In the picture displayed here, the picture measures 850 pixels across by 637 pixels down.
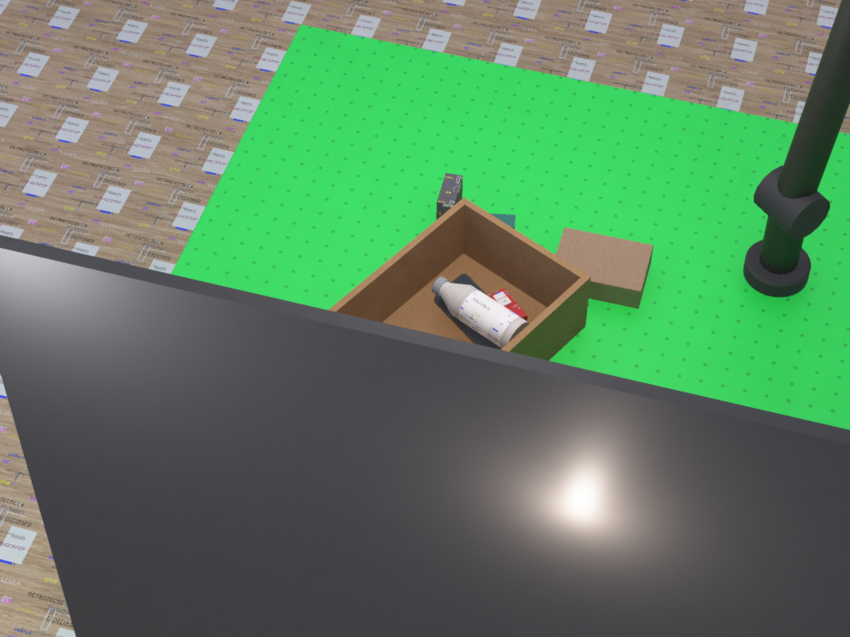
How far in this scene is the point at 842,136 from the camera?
318.5 cm

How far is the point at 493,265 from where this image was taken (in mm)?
2960

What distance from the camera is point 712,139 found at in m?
3.18

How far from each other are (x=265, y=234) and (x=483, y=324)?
457 mm

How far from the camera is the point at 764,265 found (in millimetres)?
2932

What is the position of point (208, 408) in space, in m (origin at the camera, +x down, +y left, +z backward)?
(0.117, 0.280, -2.339)

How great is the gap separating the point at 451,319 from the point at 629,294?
29.2cm

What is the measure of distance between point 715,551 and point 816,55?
231.5 cm

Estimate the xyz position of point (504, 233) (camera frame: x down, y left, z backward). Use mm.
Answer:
(-136, -126, -2882)

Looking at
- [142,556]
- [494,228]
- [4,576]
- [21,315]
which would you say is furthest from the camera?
[4,576]

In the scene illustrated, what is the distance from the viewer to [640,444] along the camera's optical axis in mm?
2132

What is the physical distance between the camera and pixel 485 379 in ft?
6.97

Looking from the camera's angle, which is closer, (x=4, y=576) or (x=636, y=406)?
(x=636, y=406)

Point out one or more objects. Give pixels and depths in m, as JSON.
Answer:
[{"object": "box", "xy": [608, 265], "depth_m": 2.929}]

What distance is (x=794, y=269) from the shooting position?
2934 mm

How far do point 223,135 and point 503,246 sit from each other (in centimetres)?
138.1

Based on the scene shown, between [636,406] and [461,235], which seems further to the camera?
[461,235]

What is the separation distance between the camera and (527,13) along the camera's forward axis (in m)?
4.40
